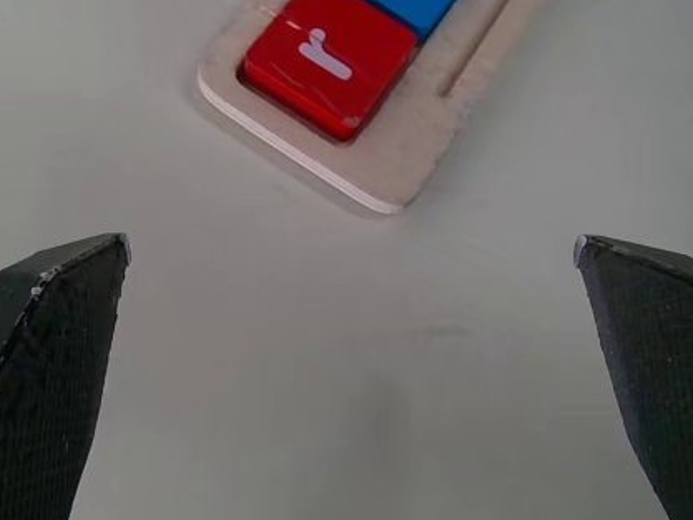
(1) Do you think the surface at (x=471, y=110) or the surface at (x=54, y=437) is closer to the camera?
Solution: the surface at (x=54, y=437)
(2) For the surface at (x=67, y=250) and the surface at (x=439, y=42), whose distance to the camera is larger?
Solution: the surface at (x=439, y=42)
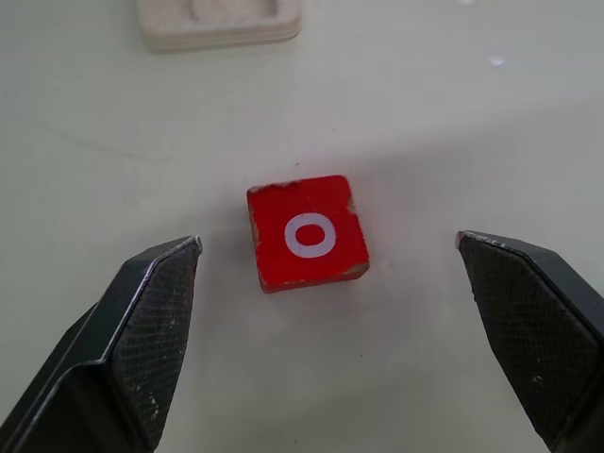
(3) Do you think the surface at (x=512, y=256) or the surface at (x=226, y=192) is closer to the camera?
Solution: the surface at (x=512, y=256)
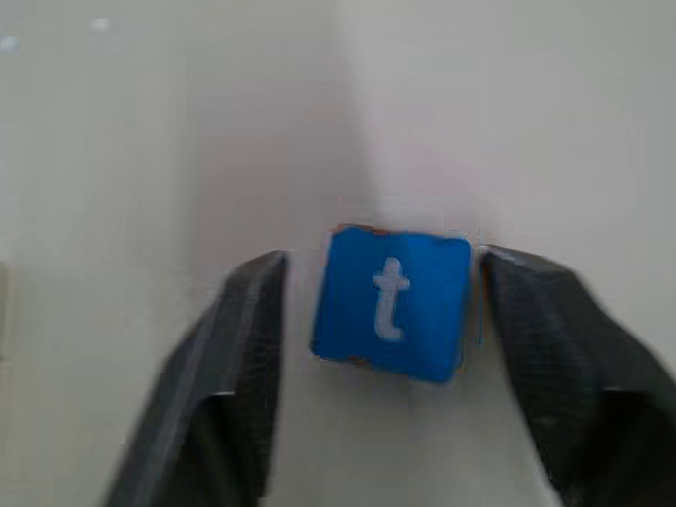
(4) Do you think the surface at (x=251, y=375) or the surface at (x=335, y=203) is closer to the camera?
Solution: the surface at (x=251, y=375)
